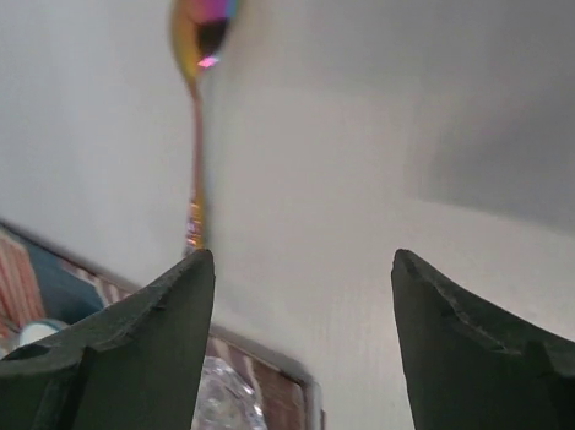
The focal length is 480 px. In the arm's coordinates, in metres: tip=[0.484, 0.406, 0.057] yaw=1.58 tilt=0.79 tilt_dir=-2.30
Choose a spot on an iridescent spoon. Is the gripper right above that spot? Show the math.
Iridescent spoon: at (204, 6)
Going straight down, the gripper lands at: (366, 215)
Error right in the picture ≈ -0.069 m
Error up in the picture ≈ 0.072 m
Picture right, in the arm's axes = (cos(yaw), sin(yaw)) = (cos(1.58), sin(1.58)) = (-0.009, 1.000)
Picture up, in the arm's axes = (-sin(yaw), cos(yaw)) = (-1.000, -0.009)
Move = error right × picture right + error up × picture up = -0.069 × (-0.009, 1.000) + 0.072 × (-1.000, -0.009) = (-0.071, -0.070) m
Target = tip + move = (0.484, 0.406) + (-0.071, -0.070) = (0.413, 0.336) m
Length of the move = √((-0.071)² + (-0.070)²) = 0.100 m
Lined up (within 0.02 m)? 0.100 ≥ 0.02, so no
